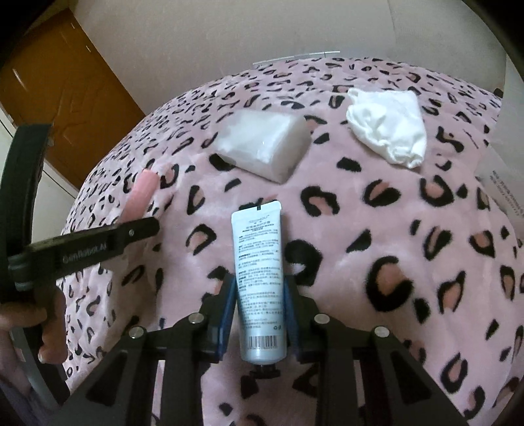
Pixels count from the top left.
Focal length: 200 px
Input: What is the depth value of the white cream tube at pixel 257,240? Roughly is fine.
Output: 12 centimeters.
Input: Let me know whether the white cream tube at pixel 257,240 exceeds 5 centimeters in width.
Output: No.
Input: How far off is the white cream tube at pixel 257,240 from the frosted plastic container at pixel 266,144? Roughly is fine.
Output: Estimated: 9 centimeters.
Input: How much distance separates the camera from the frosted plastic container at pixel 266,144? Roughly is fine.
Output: Roughly 16 centimeters.
